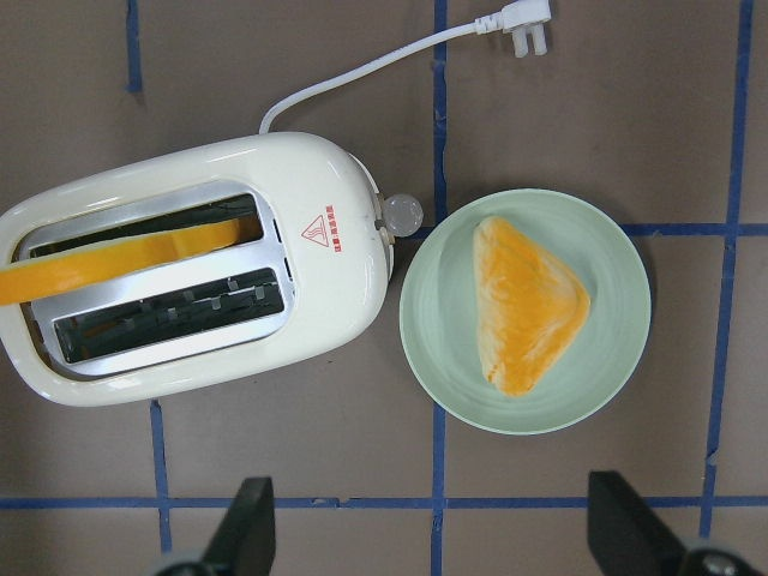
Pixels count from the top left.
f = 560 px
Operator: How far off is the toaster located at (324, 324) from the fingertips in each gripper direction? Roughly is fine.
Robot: 46 millimetres to the left; 22 millimetres up; 148 millimetres forward
